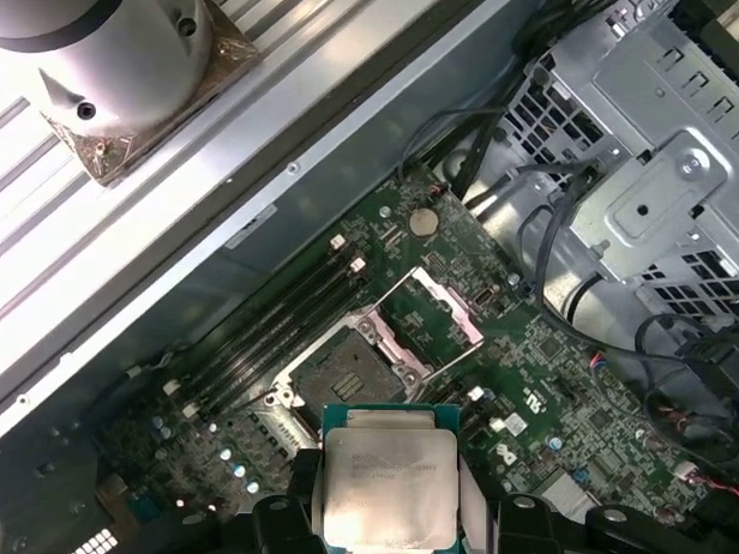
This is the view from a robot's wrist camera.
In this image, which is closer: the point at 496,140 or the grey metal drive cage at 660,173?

The grey metal drive cage at 660,173.

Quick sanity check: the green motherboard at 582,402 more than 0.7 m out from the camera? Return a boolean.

False

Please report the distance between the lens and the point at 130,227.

0.361 m.

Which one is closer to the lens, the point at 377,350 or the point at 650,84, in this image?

The point at 650,84.

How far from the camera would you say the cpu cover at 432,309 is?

0.330 m.

